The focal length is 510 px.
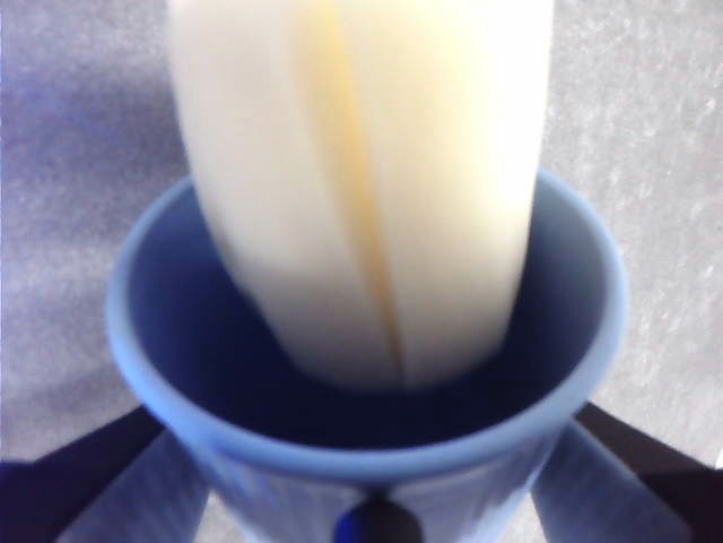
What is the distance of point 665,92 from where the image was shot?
27.0 cm

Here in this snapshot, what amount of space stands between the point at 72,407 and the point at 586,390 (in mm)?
131

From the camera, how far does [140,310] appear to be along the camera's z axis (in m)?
0.076

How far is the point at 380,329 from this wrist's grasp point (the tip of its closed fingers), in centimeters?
4.4

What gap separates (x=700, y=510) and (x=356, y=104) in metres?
0.073

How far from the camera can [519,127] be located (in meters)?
0.202

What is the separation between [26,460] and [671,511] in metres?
0.148

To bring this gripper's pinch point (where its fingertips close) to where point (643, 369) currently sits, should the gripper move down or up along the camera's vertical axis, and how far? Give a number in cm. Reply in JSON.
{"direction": "down", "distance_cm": 5.2}

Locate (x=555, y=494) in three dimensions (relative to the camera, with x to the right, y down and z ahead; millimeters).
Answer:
(37, 45, 103)

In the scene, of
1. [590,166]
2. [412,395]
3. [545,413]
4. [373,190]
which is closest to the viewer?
[545,413]

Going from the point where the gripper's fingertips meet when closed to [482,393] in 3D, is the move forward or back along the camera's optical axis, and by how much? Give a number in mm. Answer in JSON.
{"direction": "back", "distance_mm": 23}

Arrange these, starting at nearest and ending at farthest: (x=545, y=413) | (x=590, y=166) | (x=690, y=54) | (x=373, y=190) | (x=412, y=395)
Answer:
(x=545, y=413), (x=373, y=190), (x=412, y=395), (x=590, y=166), (x=690, y=54)

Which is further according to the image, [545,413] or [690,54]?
[690,54]

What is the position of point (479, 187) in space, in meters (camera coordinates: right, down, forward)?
(0.018, -0.014, 0.084)

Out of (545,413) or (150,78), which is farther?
(150,78)

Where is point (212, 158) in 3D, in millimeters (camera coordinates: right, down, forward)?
(-26, -18, 83)

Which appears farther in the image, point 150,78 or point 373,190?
point 150,78

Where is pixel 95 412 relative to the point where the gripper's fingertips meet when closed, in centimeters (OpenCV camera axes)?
(-7.6, 1.3, 0.7)

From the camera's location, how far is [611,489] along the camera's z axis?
3.35 inches

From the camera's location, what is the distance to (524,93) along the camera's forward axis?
0.656 feet

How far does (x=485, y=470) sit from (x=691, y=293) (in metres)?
0.420

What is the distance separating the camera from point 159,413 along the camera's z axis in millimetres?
62

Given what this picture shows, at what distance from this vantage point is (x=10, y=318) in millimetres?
120

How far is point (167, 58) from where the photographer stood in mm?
118

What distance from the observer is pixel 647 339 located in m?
0.385

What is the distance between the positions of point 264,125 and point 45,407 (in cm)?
10.5
